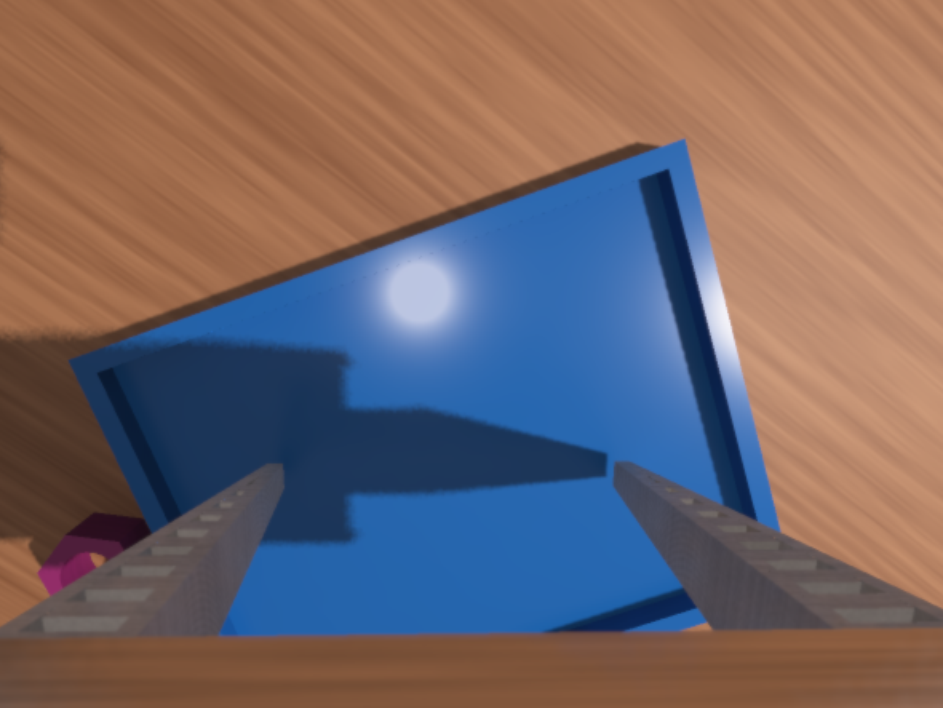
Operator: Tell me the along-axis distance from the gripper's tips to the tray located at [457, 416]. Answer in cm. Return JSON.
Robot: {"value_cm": 0.6}
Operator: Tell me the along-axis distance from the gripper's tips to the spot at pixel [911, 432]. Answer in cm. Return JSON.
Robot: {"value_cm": 0.9}
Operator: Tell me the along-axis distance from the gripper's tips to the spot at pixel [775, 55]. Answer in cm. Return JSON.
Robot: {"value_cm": 1.0}
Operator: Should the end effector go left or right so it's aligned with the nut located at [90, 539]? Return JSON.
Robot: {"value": "left"}
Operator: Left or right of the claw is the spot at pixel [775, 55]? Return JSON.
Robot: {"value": "right"}
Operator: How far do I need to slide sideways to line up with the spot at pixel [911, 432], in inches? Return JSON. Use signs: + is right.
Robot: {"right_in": 5.5}
